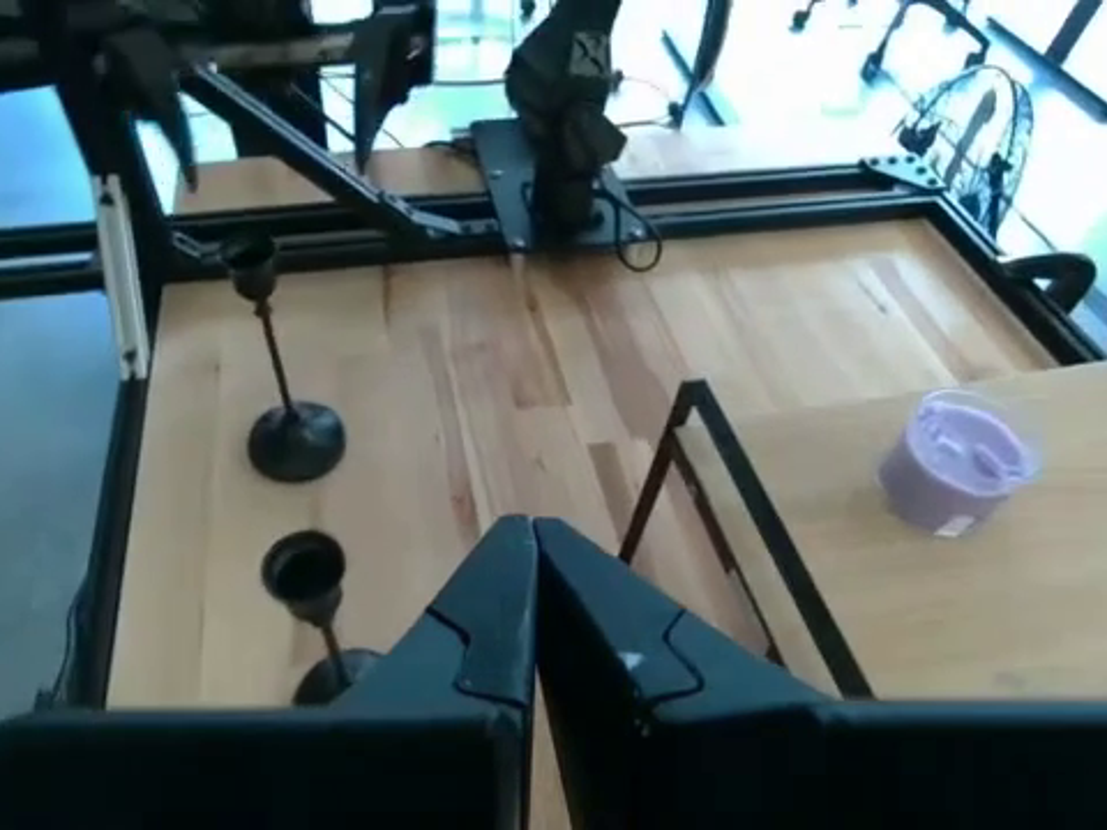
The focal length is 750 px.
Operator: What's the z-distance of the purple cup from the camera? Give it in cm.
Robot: 31.3
